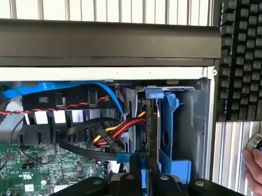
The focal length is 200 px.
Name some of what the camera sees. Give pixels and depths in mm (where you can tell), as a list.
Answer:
- black keyboard (248, 48): 347 mm
- blue cable (56, 86)
- disk (143, 136): 203 mm

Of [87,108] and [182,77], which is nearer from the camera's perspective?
[182,77]

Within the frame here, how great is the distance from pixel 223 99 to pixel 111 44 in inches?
10.34

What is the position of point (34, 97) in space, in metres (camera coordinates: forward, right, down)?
(0.226, -0.108, 0.000)

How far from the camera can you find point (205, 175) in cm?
20.2

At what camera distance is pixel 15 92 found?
173mm

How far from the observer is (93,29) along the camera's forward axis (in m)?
0.167

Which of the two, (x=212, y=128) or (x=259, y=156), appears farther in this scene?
(x=259, y=156)

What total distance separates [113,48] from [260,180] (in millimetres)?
366

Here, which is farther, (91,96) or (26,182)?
(26,182)

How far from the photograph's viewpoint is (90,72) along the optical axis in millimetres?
168

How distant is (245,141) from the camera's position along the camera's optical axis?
1.352 ft

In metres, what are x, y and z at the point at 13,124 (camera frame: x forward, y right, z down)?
(0.308, -0.183, 0.040)

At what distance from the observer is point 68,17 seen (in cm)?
32.2

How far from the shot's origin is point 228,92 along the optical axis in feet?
1.151

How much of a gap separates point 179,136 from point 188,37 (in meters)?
0.130

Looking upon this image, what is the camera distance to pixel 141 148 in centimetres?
20.6

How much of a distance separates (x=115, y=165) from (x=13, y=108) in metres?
0.146
